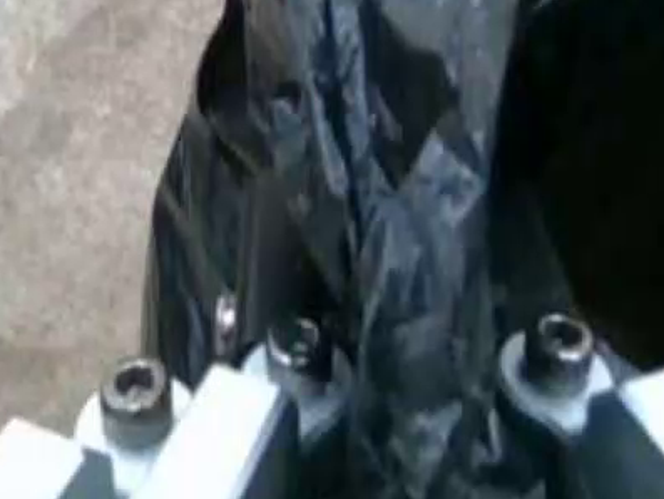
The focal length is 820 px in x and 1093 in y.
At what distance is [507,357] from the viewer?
0.102m

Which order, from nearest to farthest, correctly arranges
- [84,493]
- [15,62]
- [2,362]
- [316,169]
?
[84,493], [316,169], [2,362], [15,62]

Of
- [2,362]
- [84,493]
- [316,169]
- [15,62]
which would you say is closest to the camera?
[84,493]

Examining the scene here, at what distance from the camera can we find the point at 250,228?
0.120m

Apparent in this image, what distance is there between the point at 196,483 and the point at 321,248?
0.033 meters

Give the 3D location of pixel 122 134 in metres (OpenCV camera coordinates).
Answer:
(-0.151, -0.063, 0.582)

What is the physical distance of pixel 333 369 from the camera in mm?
106

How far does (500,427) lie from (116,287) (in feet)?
1.486

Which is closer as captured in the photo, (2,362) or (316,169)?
(316,169)

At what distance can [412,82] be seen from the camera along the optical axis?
0.347ft

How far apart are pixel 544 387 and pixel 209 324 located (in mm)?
61

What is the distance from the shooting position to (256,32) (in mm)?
124

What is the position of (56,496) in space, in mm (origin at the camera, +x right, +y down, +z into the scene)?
(-28, 19, 84)

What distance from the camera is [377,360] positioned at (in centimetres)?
9.8

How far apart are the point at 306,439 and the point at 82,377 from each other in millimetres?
416

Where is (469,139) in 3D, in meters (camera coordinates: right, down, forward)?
(0.017, -0.010, 0.102)

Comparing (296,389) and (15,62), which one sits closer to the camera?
(296,389)

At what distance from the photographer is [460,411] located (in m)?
0.096

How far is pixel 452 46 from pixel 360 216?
0.020 metres

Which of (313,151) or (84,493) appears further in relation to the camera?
(313,151)

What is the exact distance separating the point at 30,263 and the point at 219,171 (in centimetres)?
41.5

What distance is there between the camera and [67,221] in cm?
54.0

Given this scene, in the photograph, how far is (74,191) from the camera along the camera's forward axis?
55.0 cm
